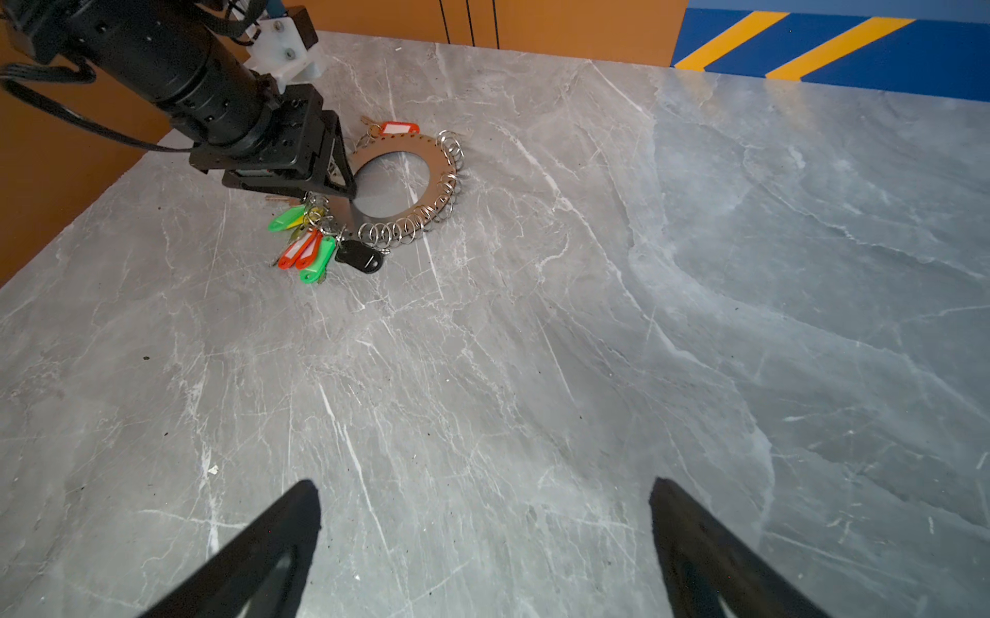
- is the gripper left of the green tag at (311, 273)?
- No.
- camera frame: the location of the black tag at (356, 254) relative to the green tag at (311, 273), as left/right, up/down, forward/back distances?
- 3.9 cm to the right; 1.7 cm up; 0.5 cm forward.
